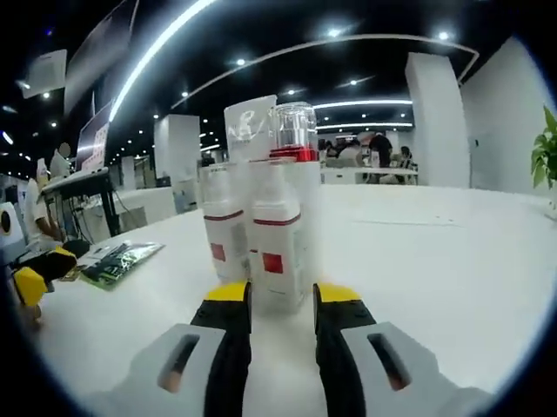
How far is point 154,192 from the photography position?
5.256 feet

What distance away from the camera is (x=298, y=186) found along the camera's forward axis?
5.19 inches

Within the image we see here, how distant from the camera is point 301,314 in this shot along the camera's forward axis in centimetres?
14.0

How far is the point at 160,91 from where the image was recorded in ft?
8.657

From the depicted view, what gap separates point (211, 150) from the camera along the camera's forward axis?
459.7cm

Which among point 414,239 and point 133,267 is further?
point 414,239

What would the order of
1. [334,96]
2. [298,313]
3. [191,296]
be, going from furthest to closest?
[334,96] > [191,296] > [298,313]

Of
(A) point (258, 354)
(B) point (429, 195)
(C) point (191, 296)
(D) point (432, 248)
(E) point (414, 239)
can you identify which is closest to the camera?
(A) point (258, 354)

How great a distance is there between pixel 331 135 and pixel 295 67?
2.172 metres

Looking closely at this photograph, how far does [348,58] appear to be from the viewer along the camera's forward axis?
7.458ft

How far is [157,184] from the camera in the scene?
3662mm

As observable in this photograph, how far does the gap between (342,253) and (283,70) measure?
3.652 m

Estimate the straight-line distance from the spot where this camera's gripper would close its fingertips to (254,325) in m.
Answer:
0.057

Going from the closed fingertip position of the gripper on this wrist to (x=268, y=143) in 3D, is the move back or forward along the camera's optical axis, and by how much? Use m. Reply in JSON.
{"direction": "forward", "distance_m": 0.026}

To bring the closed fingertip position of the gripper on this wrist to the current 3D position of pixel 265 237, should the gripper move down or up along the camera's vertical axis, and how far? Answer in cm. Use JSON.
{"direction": "up", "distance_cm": 3.3}

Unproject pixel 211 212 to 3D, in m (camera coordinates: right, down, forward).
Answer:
(-0.056, 0.006, 0.138)

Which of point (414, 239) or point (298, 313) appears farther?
point (414, 239)

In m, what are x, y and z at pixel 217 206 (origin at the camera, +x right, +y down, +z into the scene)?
(-0.050, 0.001, 0.135)

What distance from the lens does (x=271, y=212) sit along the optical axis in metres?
0.120

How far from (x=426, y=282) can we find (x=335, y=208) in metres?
0.343

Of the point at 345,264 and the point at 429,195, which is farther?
the point at 429,195

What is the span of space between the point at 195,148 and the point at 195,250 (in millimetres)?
4762

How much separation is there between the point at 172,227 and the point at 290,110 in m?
0.402

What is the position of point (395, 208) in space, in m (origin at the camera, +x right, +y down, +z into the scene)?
(0.290, 0.011, 0.407)

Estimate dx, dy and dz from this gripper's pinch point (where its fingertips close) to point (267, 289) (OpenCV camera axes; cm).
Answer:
(-2.2, 1.0, 0.3)

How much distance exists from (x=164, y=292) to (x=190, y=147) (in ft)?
15.771

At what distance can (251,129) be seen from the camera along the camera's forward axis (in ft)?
0.526
